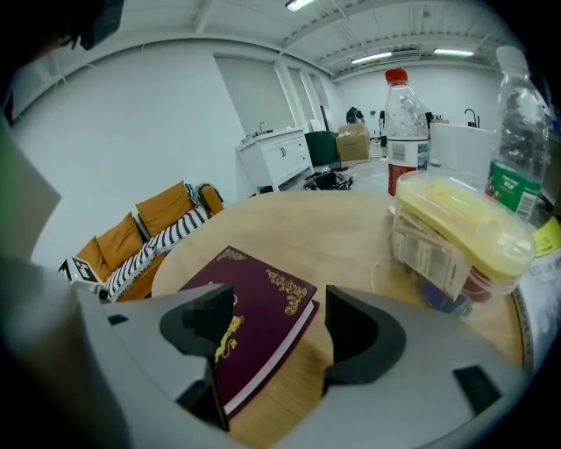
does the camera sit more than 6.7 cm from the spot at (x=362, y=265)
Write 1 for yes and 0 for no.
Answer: 1
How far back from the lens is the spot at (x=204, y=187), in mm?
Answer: 913 mm, roughly.
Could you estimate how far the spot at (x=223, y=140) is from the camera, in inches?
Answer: Maybe 58.1 in.
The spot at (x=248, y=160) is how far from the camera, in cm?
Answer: Its depth is about 160.7 cm.
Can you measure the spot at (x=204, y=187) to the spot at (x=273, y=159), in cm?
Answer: Around 95.1 cm, point to point.
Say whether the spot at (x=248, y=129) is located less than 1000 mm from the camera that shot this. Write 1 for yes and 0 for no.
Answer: 0
